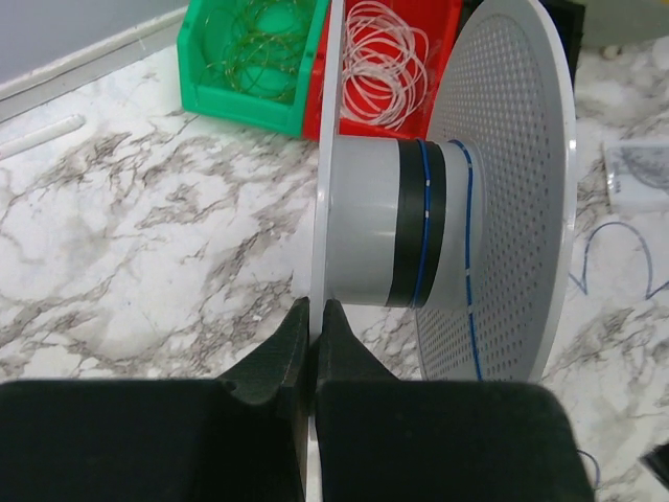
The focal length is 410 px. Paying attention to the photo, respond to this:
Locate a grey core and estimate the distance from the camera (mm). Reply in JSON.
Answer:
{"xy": [366, 225], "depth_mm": 160}

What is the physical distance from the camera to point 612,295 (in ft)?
1.426

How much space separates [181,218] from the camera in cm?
41.6

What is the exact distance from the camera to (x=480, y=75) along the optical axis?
0.548 ft

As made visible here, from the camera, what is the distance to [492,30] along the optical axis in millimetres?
156

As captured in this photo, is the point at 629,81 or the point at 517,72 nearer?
the point at 517,72

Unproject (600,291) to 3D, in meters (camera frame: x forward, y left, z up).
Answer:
(0.434, -0.281, -0.038)

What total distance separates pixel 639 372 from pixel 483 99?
0.410m

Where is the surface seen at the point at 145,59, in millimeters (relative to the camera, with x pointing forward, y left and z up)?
(438, 208, 213)

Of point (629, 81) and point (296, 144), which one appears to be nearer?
point (296, 144)

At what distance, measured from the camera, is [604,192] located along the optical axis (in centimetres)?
45.2

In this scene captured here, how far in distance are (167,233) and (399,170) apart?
318mm

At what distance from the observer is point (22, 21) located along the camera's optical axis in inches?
15.04

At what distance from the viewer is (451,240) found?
0.162 metres

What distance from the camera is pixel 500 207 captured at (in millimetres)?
145

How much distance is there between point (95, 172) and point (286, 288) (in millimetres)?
230

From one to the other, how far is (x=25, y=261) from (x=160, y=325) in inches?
5.82

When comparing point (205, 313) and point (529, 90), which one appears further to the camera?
point (205, 313)
